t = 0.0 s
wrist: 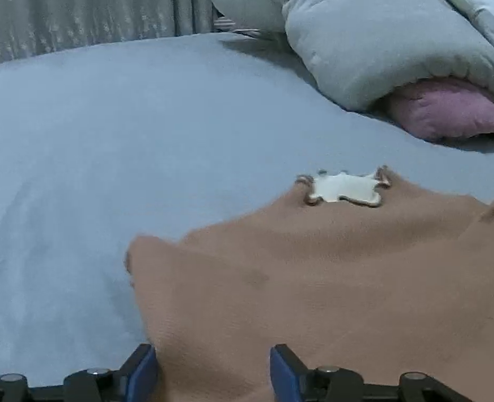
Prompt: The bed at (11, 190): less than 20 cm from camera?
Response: Nope.

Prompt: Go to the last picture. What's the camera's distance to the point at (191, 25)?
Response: 217.8 cm.

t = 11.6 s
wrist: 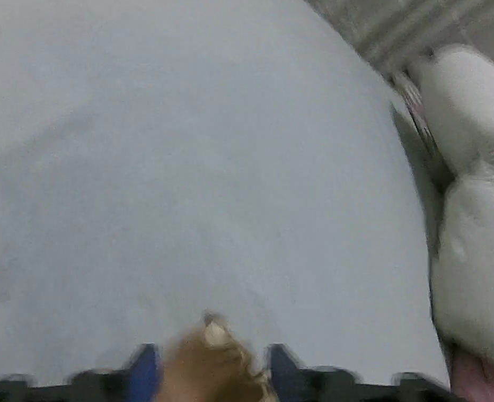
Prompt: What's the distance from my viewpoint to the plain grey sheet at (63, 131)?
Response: 21.6 cm.

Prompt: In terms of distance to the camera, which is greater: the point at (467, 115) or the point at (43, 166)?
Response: The point at (467, 115).

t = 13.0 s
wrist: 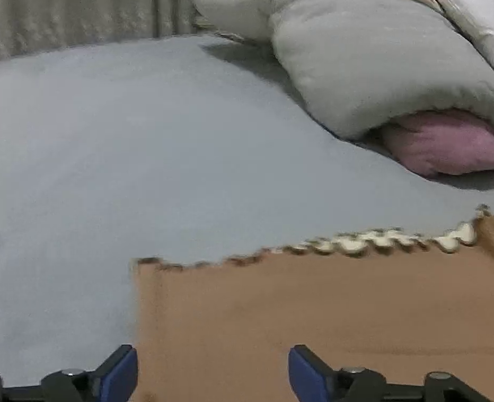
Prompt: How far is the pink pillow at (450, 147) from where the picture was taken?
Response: 47.1 cm.

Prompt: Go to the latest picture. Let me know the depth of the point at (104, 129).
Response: 51.6 cm.

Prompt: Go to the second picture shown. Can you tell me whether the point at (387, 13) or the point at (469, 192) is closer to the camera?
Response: The point at (469, 192).

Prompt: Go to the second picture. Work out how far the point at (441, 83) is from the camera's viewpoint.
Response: 77.6 cm.

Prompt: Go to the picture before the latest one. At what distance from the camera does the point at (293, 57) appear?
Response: 60.1 cm.

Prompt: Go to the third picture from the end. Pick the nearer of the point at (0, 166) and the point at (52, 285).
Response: The point at (52, 285).

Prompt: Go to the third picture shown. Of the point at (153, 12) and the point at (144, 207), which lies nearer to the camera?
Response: The point at (144, 207).

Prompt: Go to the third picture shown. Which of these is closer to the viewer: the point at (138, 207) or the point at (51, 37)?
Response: The point at (138, 207).

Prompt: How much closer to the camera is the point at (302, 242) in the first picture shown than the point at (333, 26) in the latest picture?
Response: 28.8 cm.

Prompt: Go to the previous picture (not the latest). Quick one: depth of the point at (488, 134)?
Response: 57.0 cm.

